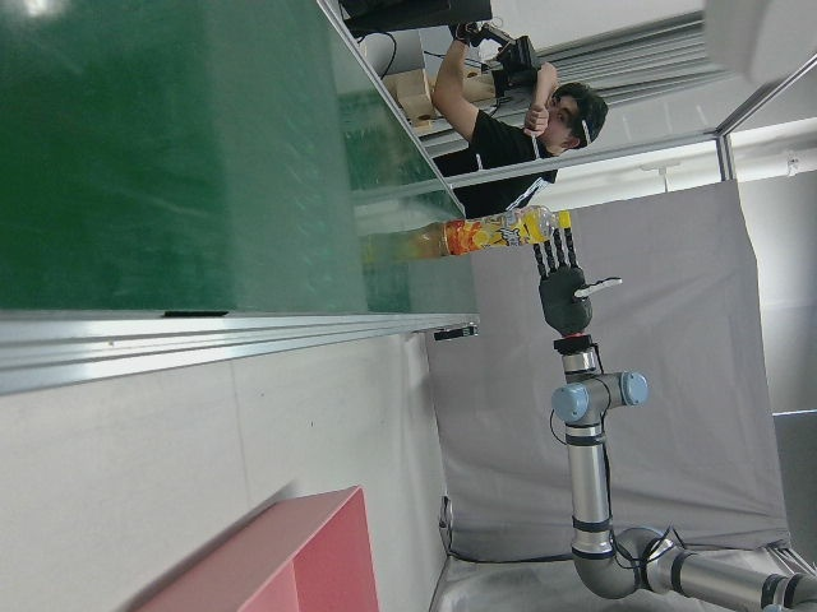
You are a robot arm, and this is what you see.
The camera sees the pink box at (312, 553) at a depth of 0.72 m.
